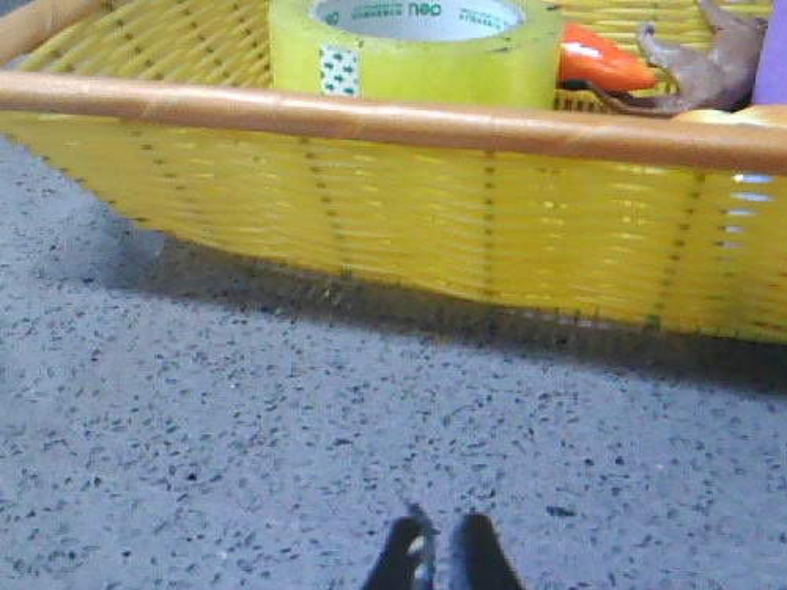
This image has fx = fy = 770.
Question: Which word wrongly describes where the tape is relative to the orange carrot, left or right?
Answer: right

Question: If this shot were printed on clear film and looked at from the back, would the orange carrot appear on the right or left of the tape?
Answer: left

